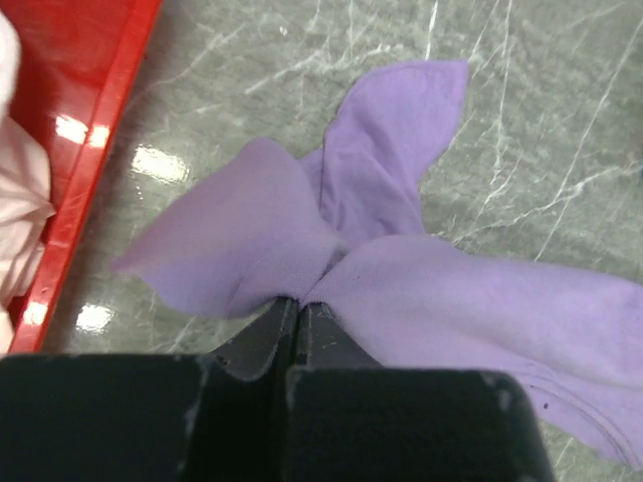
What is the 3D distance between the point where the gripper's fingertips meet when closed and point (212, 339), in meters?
0.216

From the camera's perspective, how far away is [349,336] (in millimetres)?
93

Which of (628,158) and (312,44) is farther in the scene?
(628,158)

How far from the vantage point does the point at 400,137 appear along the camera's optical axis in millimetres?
375

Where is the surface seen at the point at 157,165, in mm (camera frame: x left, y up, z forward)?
(129, 62, 311)

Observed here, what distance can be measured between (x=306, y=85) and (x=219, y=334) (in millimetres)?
233

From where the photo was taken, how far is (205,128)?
32.3 centimetres

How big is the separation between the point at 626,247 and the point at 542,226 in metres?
0.169

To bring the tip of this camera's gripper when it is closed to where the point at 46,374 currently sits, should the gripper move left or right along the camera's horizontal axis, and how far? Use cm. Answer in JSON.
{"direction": "left", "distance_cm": 1.7}

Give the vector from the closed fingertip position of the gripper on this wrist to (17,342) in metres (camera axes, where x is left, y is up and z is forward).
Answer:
(0.165, -0.039, 0.071)

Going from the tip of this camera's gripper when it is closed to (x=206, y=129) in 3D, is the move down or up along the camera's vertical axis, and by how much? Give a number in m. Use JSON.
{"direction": "up", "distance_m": 0.112}

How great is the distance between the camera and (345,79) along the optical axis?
36.6 centimetres

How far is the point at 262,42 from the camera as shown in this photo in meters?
0.336

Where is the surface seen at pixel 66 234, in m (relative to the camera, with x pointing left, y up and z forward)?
(0.147, 0.005, 0.226)

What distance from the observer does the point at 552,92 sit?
467 mm

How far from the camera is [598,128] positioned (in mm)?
501

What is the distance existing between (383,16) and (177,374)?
0.420 m

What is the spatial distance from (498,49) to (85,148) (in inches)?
16.69

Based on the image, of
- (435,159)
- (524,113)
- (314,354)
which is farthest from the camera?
(524,113)

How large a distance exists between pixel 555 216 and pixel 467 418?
532 mm

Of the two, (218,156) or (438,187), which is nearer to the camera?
(218,156)

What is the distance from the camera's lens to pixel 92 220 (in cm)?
29.7

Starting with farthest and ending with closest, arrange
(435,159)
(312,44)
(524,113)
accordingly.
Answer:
(524,113)
(435,159)
(312,44)

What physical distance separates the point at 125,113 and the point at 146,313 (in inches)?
6.20

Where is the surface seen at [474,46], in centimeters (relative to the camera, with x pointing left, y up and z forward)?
(-16.7, 21.2, 42.0)

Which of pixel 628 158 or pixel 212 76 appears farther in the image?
pixel 628 158

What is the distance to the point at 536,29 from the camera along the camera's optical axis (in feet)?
1.479
